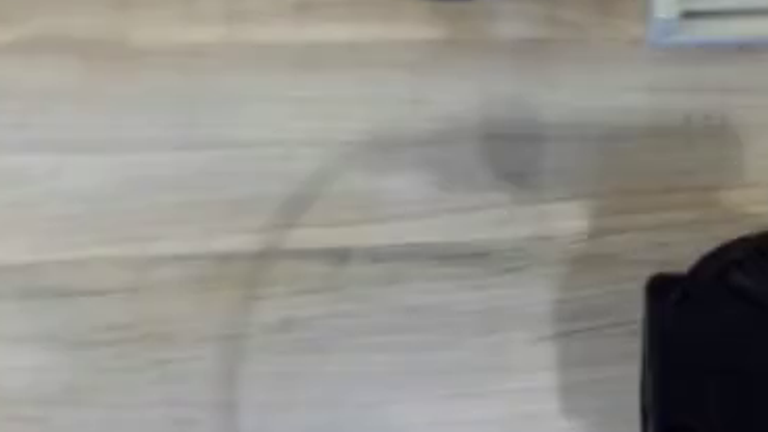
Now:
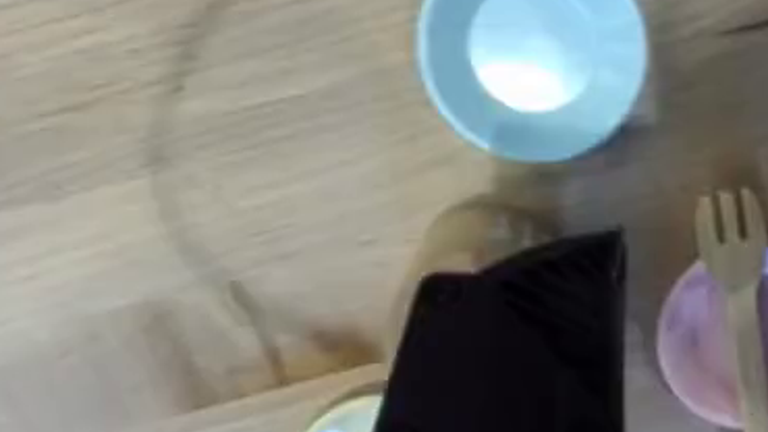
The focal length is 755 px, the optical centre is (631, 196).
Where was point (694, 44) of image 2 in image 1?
out of view
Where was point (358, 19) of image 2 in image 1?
out of view
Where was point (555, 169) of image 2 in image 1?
out of view
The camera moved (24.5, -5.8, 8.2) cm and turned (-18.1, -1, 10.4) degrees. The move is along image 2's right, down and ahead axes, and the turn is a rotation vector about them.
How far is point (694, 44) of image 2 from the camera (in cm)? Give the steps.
Same point in image 1: out of view, so can't triangulate
Estimated depth ≈ 27.9 cm
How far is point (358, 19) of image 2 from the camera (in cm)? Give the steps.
Same point in image 1: out of view, so can't triangulate
Estimated depth ≈ 26.5 cm
